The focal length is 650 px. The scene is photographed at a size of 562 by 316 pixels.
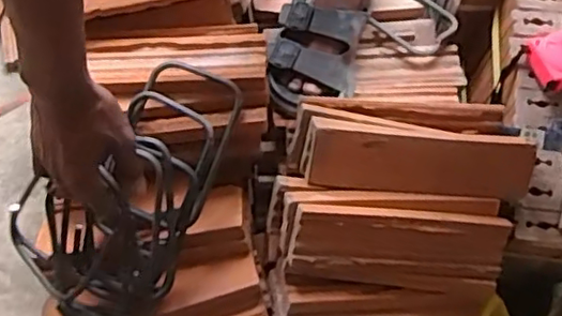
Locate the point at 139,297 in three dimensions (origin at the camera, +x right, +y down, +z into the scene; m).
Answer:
(-0.139, 0.136, 0.640)

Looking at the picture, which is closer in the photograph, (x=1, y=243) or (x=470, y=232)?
(x=470, y=232)

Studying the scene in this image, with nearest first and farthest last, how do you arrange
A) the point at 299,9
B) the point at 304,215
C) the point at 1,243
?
1. the point at 304,215
2. the point at 299,9
3. the point at 1,243

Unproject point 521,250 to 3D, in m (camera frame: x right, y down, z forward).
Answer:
(0.270, 0.103, 0.748)

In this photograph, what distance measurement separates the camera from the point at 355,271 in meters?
0.69

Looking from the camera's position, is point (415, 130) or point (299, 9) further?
point (299, 9)

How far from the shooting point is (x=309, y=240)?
66.5cm

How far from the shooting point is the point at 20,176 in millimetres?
985

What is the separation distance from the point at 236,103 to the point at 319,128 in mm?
90

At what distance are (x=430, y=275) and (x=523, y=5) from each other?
0.37 metres

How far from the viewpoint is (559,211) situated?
0.74 meters

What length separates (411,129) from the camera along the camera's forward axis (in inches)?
27.65

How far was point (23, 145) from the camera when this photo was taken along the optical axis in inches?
39.61

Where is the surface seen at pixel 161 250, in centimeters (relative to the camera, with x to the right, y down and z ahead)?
(-12.0, 9.1, 64.6)

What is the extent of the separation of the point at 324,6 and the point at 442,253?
317 millimetres

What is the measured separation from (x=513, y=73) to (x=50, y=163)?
564 mm

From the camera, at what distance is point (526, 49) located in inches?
31.62

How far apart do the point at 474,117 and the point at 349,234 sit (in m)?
0.21

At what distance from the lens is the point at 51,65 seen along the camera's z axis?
0.46m

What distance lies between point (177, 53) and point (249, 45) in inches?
3.17

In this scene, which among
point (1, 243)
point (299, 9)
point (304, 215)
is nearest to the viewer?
point (304, 215)

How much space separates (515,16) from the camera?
834mm
